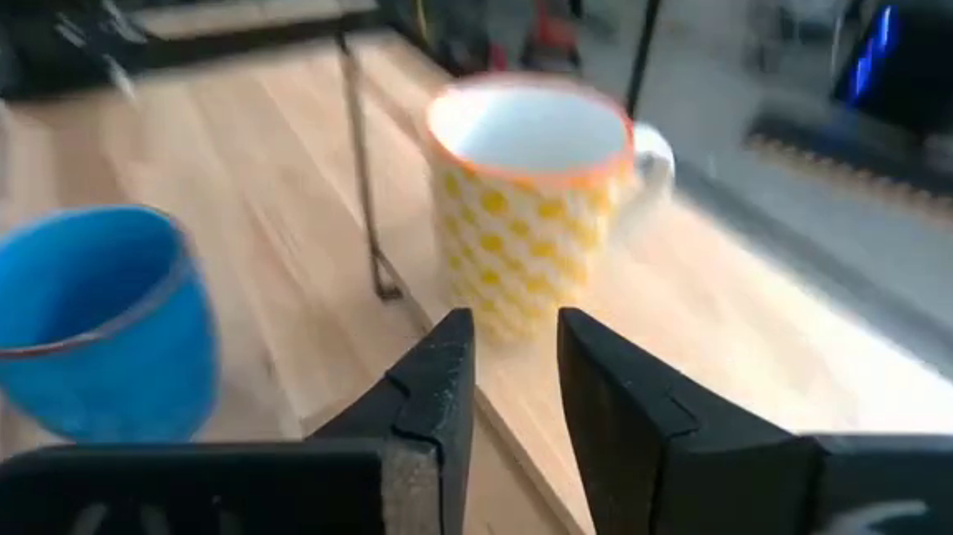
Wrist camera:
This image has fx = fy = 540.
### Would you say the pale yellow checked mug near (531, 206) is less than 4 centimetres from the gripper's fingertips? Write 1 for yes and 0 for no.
0

